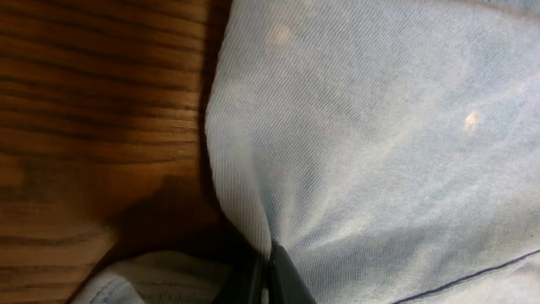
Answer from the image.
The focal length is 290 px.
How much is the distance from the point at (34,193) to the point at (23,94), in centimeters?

2.6

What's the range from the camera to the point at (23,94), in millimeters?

66

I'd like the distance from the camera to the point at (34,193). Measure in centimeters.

7.4

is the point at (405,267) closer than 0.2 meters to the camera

Yes.

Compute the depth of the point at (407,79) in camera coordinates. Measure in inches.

4.0

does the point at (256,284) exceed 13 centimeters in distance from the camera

No.

